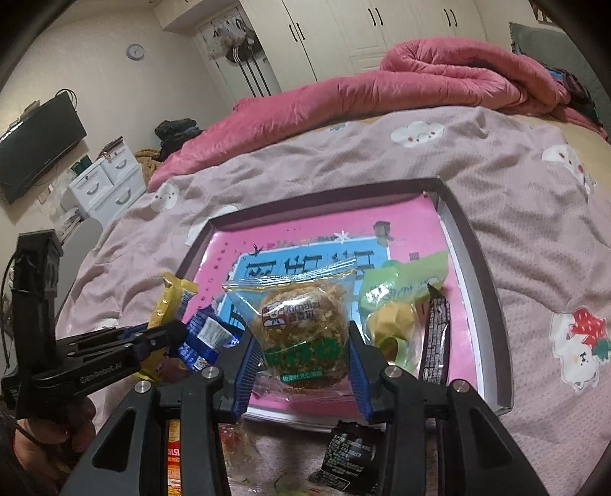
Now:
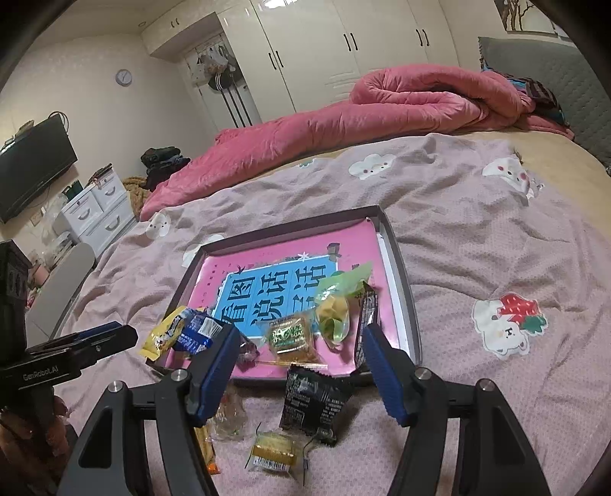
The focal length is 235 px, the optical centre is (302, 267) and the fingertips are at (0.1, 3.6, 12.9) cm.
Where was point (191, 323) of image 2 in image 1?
[190, 323]
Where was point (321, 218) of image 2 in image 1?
[363, 188]
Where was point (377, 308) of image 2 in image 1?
[449, 324]
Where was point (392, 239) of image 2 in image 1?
[463, 222]
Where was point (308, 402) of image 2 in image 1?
[359, 471]
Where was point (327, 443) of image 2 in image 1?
out of view
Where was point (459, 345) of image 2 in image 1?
[539, 374]
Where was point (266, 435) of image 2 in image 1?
[288, 489]
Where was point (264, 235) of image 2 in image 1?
[289, 207]
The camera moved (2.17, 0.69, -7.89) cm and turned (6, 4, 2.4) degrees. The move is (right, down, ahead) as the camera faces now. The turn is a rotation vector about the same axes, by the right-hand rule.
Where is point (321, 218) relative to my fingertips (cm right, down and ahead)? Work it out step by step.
Same point in image 1: (363, 188)
Lens distortion: too large to triangulate
Depth ≈ 33.1 cm
Right of the camera = (x - centre x) × depth / focal length = (321 - 302) × 33.1 / 235 = 2.7 cm
Down from the camera = (y - centre y) × depth / focal length = (218 - 267) × 33.1 / 235 = -6.9 cm
Offset = (right, down, depth) - fingertips = (2.7, -6.9, 33.1) - (0.1, 3.6, 12.9) = (2.6, -10.5, 20.2) cm
Between the fingers? no
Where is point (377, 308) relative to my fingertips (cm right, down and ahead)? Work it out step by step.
Same point in image 1: (449, 324)
Lens distortion: too large to triangulate
Depth ≈ 18.9 cm
Right of the camera ≈ 6.3 cm
Down from the camera ≈ 3.5 cm
Offset = (right, down, depth) - fingertips = (6.3, 3.5, 18.9) - (0.1, 3.6, 12.9) = (6.2, -0.1, 6.0) cm
Between the fingers? no
